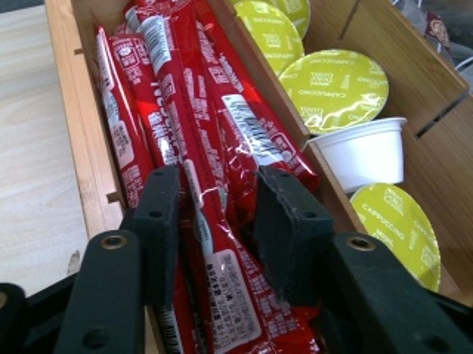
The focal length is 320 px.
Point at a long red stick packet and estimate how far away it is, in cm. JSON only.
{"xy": [133, 160], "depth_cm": 11.8}
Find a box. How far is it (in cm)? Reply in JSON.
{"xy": [454, 129], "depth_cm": 13.1}
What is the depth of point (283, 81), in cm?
17.4
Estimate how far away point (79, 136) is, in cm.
11.6
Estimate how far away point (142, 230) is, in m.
0.072
